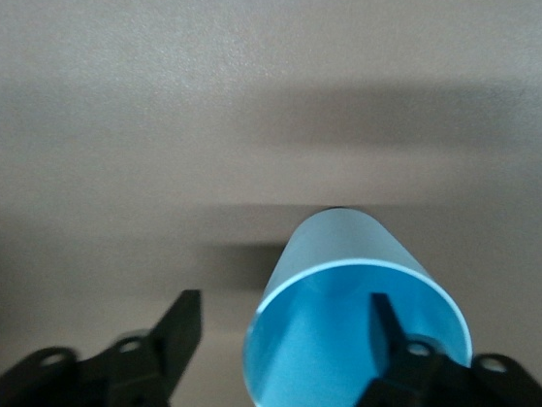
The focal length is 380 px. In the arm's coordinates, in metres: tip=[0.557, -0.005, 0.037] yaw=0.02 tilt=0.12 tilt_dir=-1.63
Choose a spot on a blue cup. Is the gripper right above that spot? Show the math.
Blue cup: at (308, 357)
Where the gripper would land: (287, 300)
Offset right in the image: about 0.010 m
Offset up in the image: about -0.020 m
Image right, in the arm's axes = (cos(yaw), sin(yaw)) = (cos(0.02), sin(0.02)) = (1.000, 0.020)
Image up, in the arm's axes = (-sin(yaw), cos(yaw)) = (-0.020, 1.000)
Move = offset right * image right + offset up * image up = 0.010 * (1.000, 0.020) + (-0.020) * (-0.020, 1.000) = (0.010, -0.020) m
Goal = tip + move = (0.557, -0.005) + (0.010, -0.020) = (0.567, -0.025) m
Distance to move = sqrt(0.010^2 + (-0.020)^2) = 0.022 m
Lined up (within 0.02 m)? 0.022 >= 0.02, so no
